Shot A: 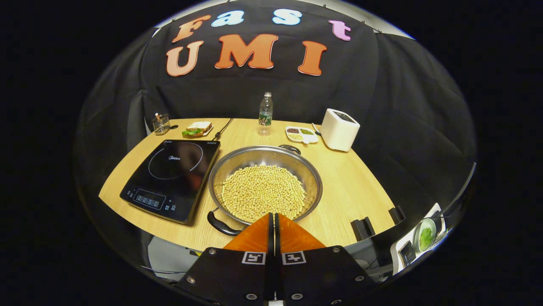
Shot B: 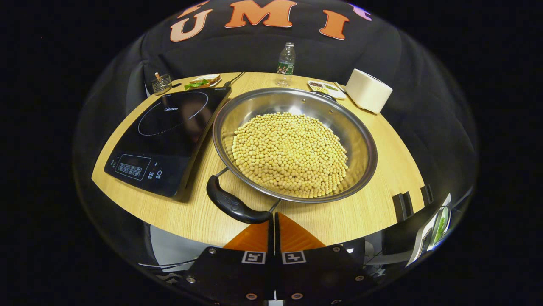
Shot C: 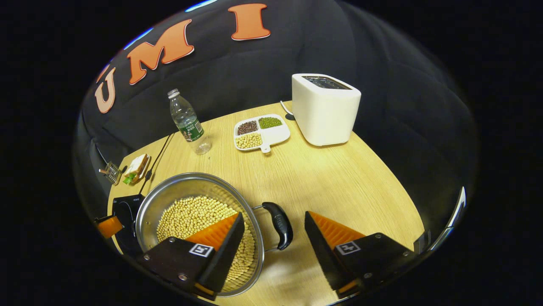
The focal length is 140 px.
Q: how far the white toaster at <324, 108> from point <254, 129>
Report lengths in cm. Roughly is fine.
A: 22
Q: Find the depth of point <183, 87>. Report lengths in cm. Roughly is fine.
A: 40
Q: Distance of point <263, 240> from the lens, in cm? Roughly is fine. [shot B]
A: 9
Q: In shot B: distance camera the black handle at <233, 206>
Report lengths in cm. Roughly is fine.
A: 11
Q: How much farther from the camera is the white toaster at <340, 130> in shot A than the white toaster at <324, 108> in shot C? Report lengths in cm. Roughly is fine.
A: 28
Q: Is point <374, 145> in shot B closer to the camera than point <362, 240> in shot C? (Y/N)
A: N
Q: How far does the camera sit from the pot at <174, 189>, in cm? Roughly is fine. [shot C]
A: 22
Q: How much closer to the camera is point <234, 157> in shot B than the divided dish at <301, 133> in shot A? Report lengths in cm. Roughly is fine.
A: 44
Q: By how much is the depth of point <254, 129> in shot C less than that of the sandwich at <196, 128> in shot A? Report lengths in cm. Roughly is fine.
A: 15
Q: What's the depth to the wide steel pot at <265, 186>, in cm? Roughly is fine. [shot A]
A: 35
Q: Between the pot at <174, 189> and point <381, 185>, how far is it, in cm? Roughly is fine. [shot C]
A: 43
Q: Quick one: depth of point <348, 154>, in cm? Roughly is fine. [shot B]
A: 23
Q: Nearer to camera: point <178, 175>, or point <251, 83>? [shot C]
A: point <178, 175>
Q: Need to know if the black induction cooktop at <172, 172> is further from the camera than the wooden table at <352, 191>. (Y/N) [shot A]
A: N
